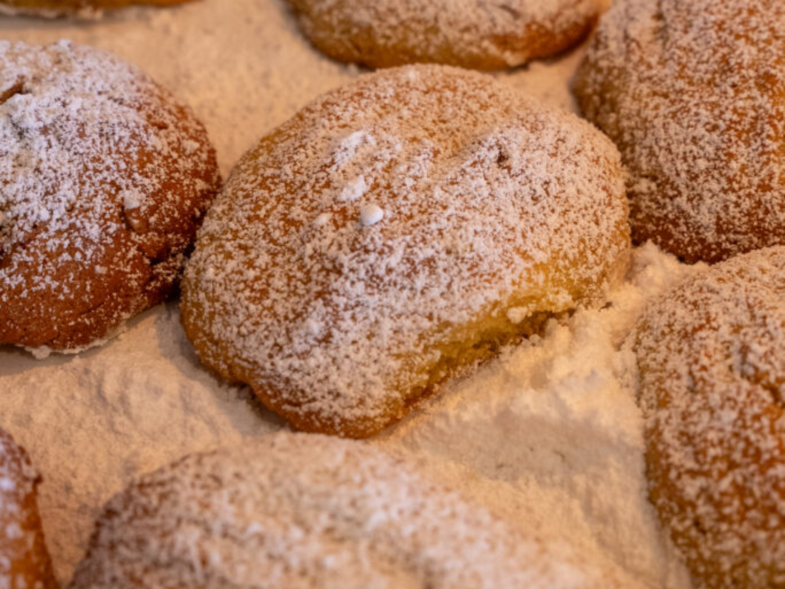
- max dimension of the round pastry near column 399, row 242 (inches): 2.4
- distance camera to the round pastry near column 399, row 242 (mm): 131
